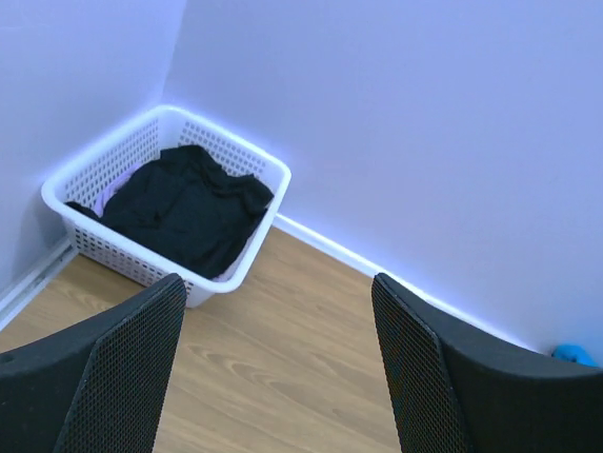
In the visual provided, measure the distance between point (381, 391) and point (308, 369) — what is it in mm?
125

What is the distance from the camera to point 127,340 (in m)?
0.099

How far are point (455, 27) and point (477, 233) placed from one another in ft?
1.164

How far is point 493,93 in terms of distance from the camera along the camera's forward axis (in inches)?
24.30

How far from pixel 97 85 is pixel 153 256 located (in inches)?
9.00

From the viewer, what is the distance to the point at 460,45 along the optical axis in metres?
0.590

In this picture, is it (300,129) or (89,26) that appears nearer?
(89,26)

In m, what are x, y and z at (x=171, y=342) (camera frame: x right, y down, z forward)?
(-0.042, 0.038, 0.132)

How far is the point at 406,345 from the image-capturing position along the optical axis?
0.107 metres

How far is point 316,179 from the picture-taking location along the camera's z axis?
29.73 inches

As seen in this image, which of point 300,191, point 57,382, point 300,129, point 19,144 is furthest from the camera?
point 300,191

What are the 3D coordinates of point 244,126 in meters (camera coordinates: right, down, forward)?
(-0.100, -0.175, 0.726)

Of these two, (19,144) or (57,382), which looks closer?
(57,382)

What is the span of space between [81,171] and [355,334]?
0.480 meters

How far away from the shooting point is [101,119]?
0.560m

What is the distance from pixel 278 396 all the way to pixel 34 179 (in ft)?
1.319

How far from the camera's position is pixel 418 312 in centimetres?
10.4

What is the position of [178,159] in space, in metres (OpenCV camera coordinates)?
(-0.214, -0.116, 0.713)

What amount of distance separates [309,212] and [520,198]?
36.8cm

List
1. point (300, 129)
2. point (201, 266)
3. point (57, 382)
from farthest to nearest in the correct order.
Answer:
1. point (300, 129)
2. point (201, 266)
3. point (57, 382)

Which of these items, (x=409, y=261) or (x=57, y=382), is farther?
(x=409, y=261)

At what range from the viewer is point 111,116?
583 mm

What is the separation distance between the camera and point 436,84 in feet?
2.053
